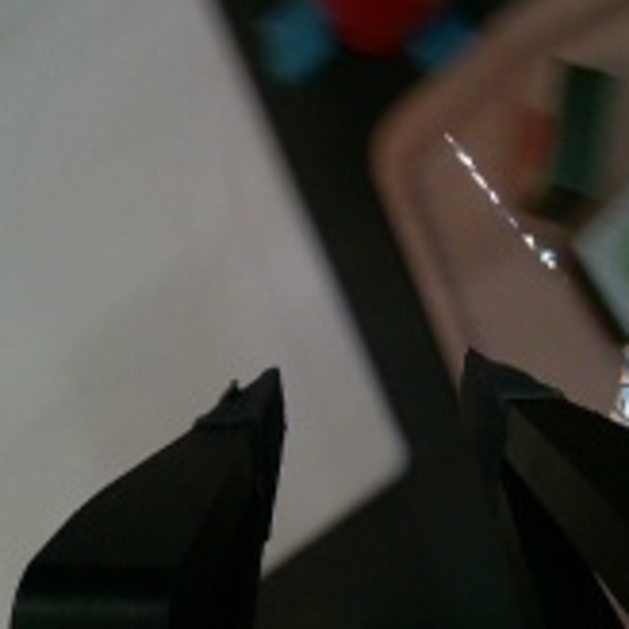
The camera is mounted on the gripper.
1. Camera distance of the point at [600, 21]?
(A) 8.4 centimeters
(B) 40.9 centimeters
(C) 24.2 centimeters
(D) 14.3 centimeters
(C)
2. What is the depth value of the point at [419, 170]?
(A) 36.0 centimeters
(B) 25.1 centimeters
(B)
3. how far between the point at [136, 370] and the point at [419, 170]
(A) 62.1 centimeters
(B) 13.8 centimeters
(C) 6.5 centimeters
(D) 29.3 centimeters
(B)
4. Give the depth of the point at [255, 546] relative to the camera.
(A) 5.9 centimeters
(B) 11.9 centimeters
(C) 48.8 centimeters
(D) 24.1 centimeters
(B)
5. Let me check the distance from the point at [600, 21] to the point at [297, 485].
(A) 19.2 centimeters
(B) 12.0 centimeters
(A)
